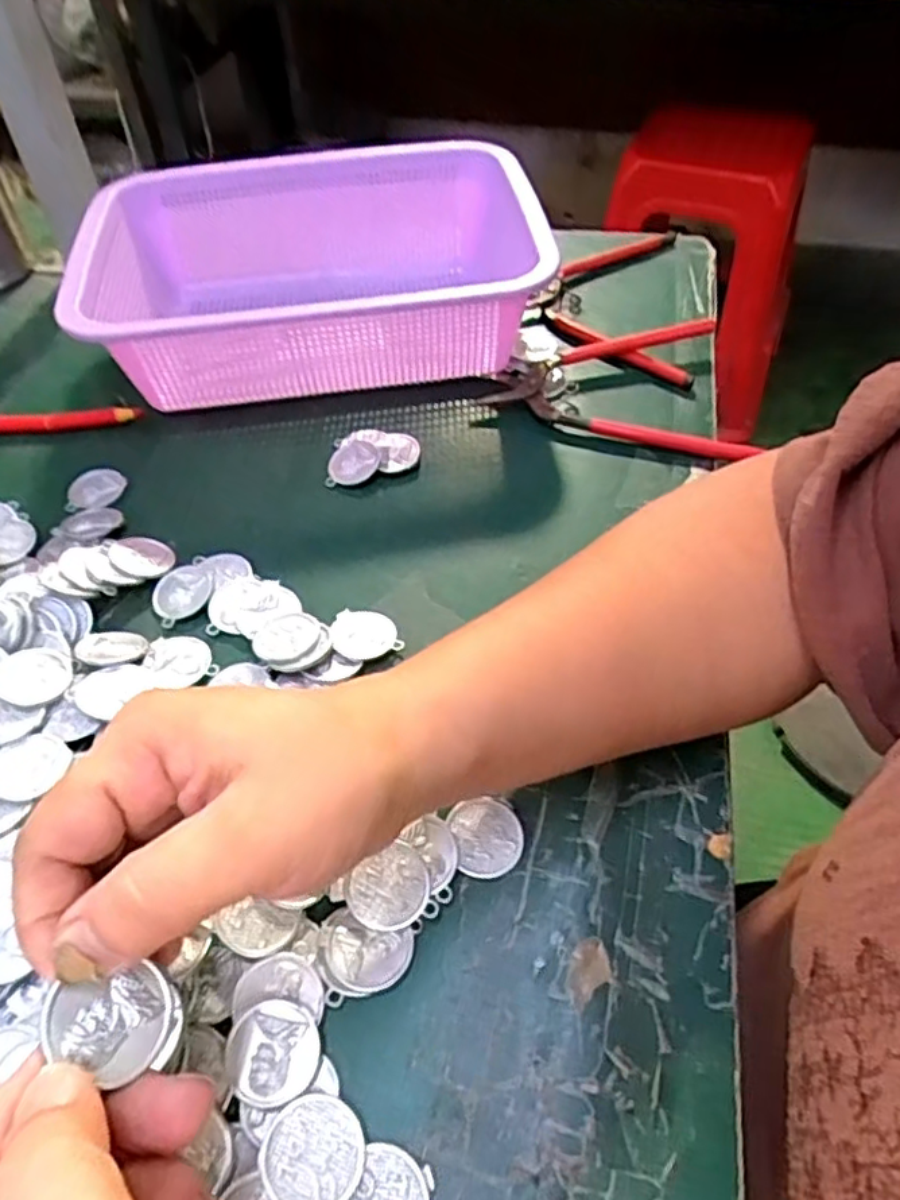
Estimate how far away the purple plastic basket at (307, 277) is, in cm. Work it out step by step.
Opposite edges: (53, 309), (560, 255)
Physical size ≈ 31.9 cm
Size in the image = sqrt((560 - 53)^2 + (309 - 255)^2) = 510 px
Focal length ≈ 780 px
Distance from the camera = focal length * physical size / size in the image = 780 * 31.9 / 510 = 48.8 cm
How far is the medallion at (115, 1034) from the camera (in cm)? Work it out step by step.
Opposite edges: (40, 1024), (173, 1024)
Physical size ≈ 3.2 cm
Size in the image = 173 - 40 = 133 px
Distance from the camera = focal length * physical size / size in the image = 780 * 3.2 / 133 = 18.8 cm
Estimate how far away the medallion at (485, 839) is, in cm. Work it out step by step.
Opposite edges: (486, 796), (486, 881)
Physical size ≈ 3.1 cm
Size in the image = 881 - 796 = 85 px
Distance from the camera = focal length * physical size / size in the image = 780 * 3.1 / 85 = 28.4 cm
